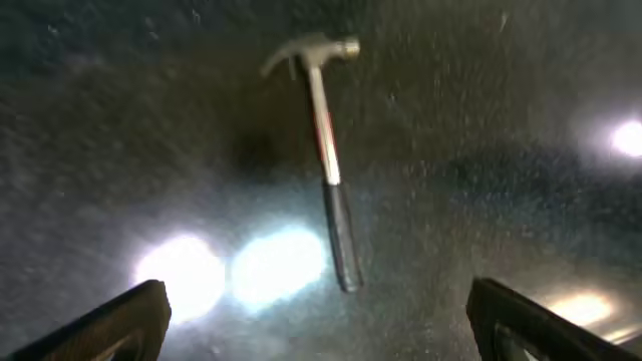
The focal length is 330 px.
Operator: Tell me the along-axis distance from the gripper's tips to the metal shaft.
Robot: About 0.148 metres
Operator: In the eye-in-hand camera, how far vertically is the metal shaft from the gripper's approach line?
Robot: 0.009 metres up
